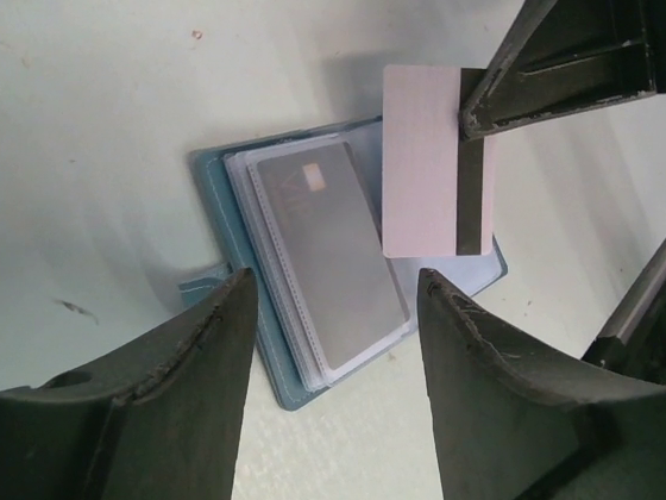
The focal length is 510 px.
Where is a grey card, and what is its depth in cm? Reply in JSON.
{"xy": [340, 277], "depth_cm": 21.0}
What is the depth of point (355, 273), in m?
0.215
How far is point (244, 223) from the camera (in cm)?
19.4
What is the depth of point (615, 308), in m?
0.377
